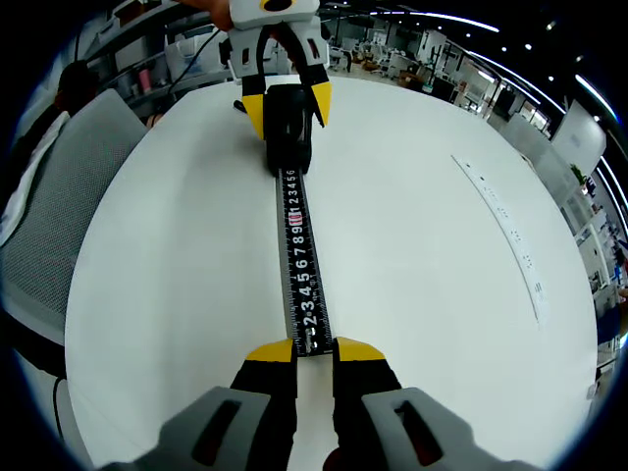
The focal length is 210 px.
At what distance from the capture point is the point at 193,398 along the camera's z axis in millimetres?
94

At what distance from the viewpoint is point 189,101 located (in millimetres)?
363

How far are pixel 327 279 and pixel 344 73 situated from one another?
461.5cm

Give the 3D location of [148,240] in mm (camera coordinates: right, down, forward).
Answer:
(-164, -1, 153)

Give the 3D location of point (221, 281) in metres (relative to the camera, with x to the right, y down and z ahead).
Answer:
(-0.073, 0.030, 0.143)

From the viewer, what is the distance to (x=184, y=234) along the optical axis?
0.530 feet

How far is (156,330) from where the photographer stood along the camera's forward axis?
0.375 ft

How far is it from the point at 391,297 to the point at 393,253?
4.0 cm

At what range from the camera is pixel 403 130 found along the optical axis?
1.001ft

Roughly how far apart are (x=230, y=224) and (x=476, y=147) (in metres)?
0.521

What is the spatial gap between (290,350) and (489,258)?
0.747ft

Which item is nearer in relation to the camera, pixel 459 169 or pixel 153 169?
pixel 153 169

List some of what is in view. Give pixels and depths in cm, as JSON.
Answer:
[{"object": "case", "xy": [288, 123], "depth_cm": 16.2}]

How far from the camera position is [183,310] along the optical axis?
127 millimetres

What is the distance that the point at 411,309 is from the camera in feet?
0.473

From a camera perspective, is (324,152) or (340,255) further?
(324,152)

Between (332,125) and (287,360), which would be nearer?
(287,360)

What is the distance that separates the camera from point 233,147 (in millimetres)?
234
